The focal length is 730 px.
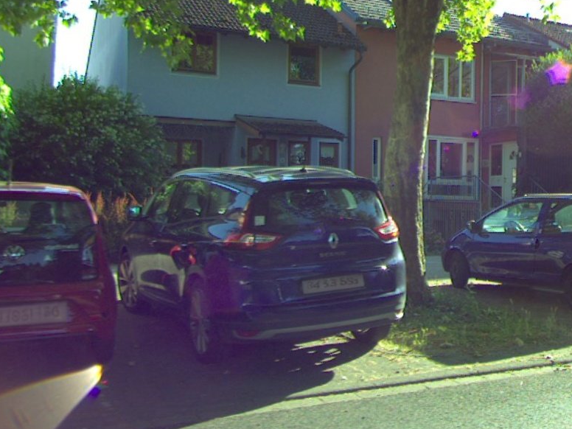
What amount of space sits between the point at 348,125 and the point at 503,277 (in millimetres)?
13562

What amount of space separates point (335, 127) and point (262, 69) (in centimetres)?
285

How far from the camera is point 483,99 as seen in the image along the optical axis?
24779 millimetres

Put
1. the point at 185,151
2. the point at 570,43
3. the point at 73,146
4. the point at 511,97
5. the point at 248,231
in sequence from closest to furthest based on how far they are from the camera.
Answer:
the point at 248,231, the point at 73,146, the point at 570,43, the point at 185,151, the point at 511,97

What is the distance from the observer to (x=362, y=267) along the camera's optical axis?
20.0 feet

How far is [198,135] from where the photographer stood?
22.7 m

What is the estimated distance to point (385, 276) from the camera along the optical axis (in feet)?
19.8

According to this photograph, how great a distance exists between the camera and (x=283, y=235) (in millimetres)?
5823

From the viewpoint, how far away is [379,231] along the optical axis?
20.8 ft

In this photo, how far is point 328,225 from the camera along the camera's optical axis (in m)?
6.00

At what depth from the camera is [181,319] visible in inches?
259

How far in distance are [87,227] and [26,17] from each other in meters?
5.76

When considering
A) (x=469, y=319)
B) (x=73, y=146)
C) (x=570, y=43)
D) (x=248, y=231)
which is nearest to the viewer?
(x=248, y=231)

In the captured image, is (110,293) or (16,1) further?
(16,1)

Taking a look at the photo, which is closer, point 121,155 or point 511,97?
point 121,155

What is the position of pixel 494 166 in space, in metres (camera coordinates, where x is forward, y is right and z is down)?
(25.08, 7.42, -1.64)

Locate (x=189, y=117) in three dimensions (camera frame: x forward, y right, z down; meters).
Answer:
(21.08, -2.71, -2.67)

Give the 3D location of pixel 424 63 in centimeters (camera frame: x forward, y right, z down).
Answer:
(848, 166, -173)

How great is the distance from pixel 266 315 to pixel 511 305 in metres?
4.32

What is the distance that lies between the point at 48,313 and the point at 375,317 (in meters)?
2.59

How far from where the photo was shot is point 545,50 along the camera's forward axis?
2115cm

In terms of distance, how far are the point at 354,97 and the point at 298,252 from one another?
1764 centimetres

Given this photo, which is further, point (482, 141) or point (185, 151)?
point (482, 141)
